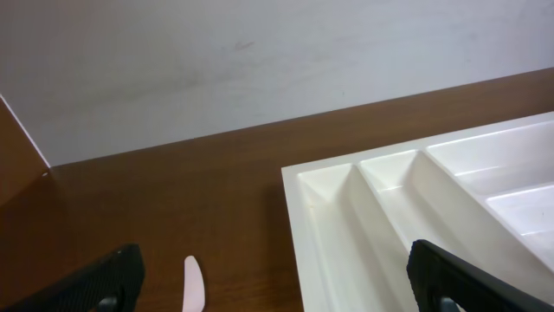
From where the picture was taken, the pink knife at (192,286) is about 11.5 in away.
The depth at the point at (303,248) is 9.6 in.
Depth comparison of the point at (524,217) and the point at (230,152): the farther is the point at (230,152).
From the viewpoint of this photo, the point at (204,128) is 24.4 in away.
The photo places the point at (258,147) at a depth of 20.9 in.
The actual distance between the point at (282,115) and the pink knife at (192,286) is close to 15.9 in.
